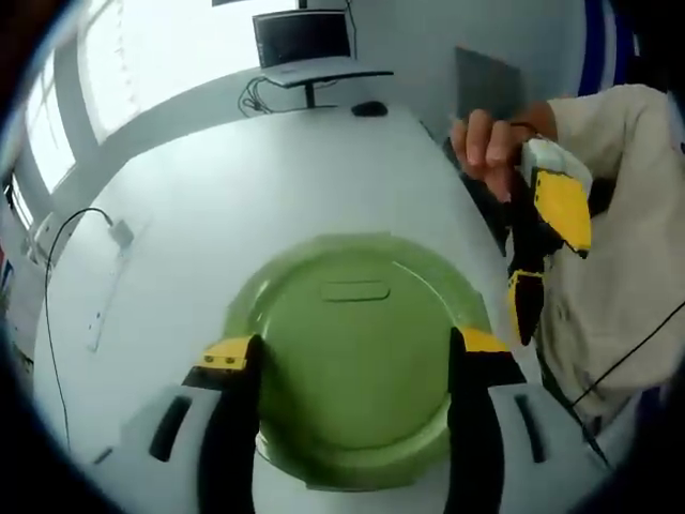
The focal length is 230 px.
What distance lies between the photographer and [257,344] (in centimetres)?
10.7

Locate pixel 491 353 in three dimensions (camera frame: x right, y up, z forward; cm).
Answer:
(6.5, -5.0, 8.2)

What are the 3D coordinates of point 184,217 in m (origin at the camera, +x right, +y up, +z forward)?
(-0.271, 0.046, 0.294)

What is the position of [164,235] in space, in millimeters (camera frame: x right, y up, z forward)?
(-300, 18, 272)

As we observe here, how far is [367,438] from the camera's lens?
0.083 meters

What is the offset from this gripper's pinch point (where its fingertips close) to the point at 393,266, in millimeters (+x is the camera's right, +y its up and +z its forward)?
(29, 38, 19)

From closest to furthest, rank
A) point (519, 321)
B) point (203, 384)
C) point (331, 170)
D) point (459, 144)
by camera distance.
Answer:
point (203, 384)
point (519, 321)
point (459, 144)
point (331, 170)

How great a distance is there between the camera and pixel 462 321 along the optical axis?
4.60 inches

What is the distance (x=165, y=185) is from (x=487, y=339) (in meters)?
0.602

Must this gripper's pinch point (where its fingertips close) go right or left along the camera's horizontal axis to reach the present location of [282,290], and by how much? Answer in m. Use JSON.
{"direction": "left", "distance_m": 0.041}

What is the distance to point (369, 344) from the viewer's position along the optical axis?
11.5cm

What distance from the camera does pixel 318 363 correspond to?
11.0 cm

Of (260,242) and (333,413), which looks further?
(260,242)

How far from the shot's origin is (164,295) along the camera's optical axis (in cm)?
20.4

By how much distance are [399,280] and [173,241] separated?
0.321 meters

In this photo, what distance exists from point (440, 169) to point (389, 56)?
2.567ft

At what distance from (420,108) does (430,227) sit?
37.26 inches

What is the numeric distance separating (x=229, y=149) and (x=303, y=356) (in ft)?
1.694

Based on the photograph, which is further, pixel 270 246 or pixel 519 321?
pixel 270 246

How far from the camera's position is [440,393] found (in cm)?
9.5

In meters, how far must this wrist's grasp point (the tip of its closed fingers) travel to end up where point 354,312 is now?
0.014

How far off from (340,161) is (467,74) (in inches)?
34.70

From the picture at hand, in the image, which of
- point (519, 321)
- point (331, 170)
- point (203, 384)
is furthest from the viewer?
point (331, 170)

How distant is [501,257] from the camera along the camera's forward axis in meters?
0.227

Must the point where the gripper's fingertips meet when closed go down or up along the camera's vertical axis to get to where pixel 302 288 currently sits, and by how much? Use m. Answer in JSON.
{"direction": "up", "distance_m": 0.025}

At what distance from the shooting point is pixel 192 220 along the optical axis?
0.290 m

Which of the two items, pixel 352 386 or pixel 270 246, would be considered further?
pixel 270 246
